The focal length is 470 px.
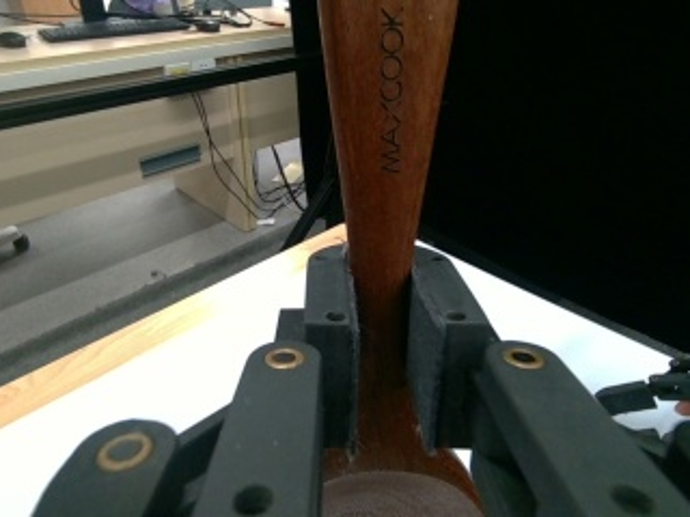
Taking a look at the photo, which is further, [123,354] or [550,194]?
[550,194]

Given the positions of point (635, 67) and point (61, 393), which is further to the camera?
point (635, 67)

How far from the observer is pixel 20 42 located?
119.5 cm

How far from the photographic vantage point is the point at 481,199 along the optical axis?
1477mm

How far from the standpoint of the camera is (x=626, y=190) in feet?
3.854

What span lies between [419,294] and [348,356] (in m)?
0.019

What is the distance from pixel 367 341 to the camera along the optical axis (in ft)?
0.324

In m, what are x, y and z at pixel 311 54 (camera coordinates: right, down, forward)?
(-0.098, -0.589, 1.342)

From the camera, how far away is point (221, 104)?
1515 millimetres

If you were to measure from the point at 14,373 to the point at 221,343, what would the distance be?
103.7 cm

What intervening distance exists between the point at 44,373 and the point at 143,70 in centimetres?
104.1

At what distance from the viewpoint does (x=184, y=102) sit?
142.4cm

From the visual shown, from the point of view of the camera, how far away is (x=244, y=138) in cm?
162.8

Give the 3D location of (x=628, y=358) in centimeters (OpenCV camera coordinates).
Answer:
(29.1, 10.3, 49.1)

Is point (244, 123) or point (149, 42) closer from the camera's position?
point (149, 42)

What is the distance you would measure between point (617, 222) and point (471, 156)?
43.6 centimetres

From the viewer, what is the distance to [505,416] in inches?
2.52

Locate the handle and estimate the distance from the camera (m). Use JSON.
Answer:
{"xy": [387, 138], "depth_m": 0.079}
